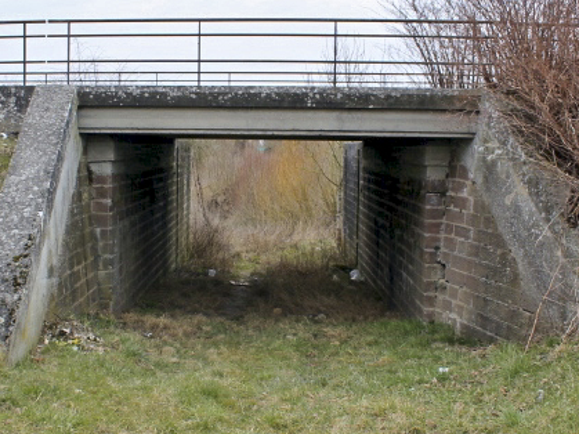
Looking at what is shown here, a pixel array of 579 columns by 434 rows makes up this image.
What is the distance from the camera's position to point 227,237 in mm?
18382

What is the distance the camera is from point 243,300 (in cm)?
1139

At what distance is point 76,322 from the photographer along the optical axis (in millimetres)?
7264

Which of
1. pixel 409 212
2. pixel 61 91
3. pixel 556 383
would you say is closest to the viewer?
pixel 556 383

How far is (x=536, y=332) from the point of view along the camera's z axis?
23.0ft

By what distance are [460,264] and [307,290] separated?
153 inches

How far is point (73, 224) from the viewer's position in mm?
7942

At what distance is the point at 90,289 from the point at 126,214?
160cm

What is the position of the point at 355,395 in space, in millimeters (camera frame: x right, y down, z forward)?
(581, 1590, 5974)

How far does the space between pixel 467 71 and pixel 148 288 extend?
20.9 ft

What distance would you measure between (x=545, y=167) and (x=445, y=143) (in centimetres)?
186

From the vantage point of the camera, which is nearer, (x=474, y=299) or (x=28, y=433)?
(x=28, y=433)

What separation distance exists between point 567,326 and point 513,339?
0.88 meters

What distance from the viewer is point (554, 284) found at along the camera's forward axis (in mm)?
6848

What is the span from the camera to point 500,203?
770cm

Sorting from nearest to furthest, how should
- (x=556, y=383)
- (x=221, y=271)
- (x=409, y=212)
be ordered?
1. (x=556, y=383)
2. (x=409, y=212)
3. (x=221, y=271)

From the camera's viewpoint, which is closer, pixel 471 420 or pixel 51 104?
pixel 471 420

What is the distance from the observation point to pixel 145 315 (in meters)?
9.17

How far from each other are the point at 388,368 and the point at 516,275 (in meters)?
1.77

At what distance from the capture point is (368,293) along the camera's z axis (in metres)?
11.9

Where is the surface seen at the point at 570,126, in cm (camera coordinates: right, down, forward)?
(287, -94, 695)

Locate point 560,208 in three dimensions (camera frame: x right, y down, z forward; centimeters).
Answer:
(274, -10, 690)
